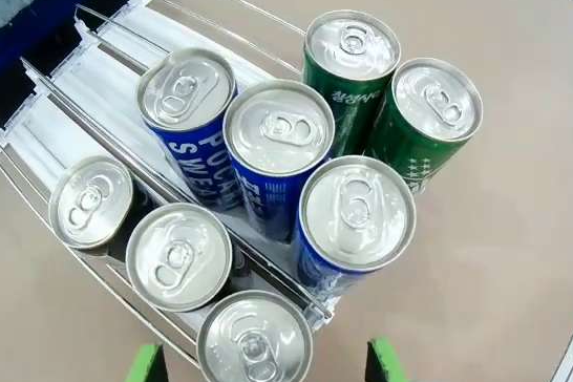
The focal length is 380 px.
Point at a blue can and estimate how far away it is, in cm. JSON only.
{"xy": [278, 125], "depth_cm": 17.0}
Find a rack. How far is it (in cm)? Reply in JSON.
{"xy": [72, 120], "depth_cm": 33.2}
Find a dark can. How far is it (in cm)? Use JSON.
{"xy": [99, 204], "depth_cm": 18.1}
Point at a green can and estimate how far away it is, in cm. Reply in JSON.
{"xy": [351, 49], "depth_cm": 17.9}
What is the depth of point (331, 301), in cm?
28.3
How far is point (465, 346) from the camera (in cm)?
27.7
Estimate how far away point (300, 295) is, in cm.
28.1
